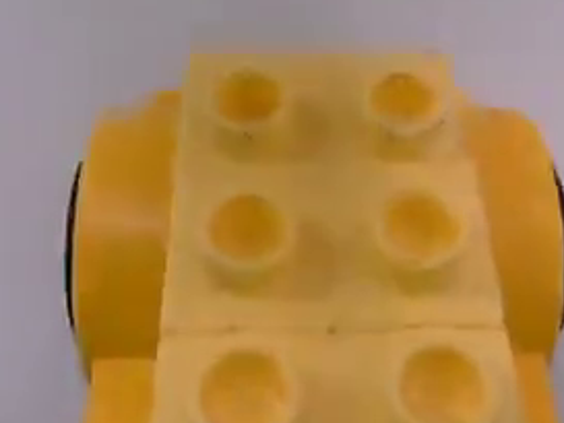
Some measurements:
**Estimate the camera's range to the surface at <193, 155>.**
About 8.6 centimetres

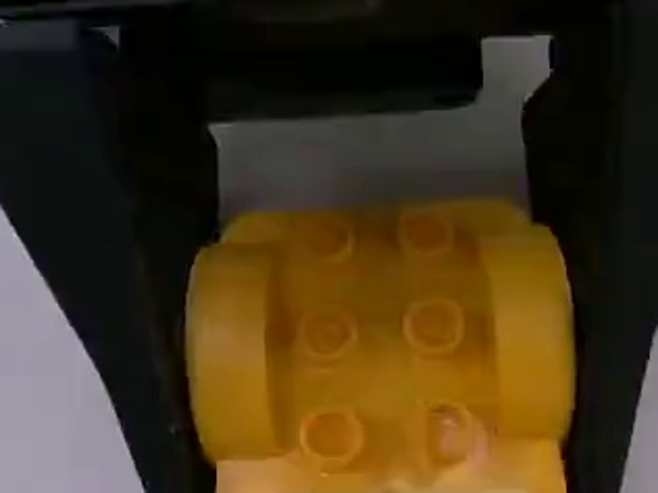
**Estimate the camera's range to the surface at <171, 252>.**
About 11.0 centimetres

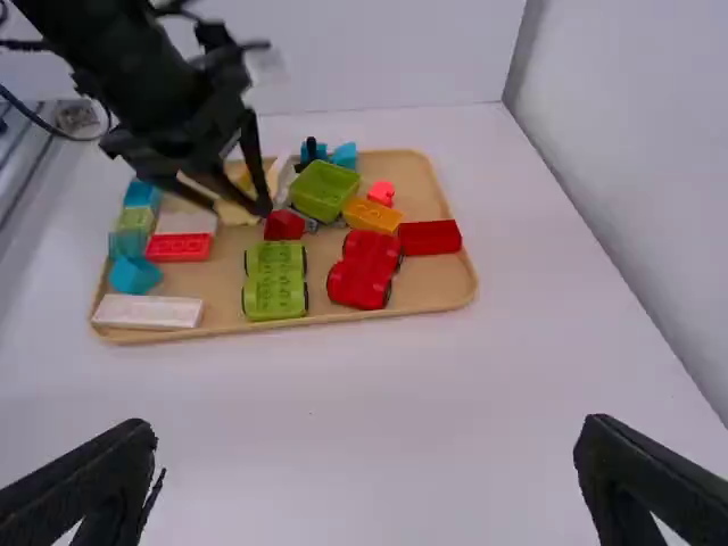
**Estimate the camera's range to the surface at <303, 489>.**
About 33.4 centimetres

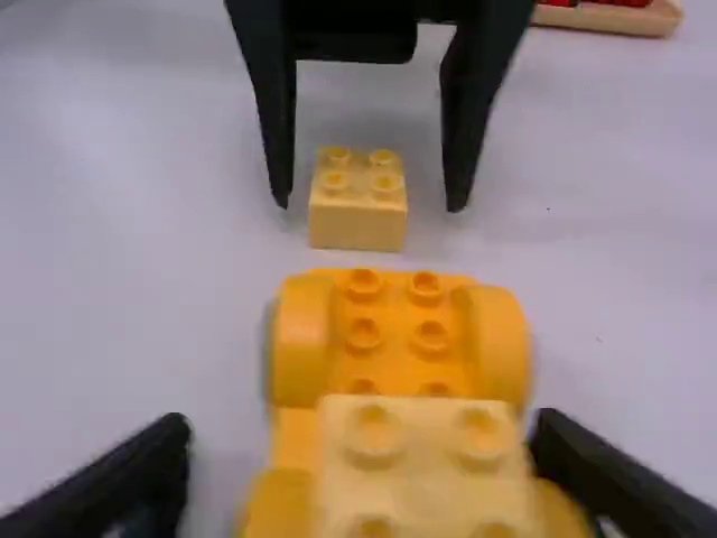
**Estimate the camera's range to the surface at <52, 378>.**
About 11.5 centimetres

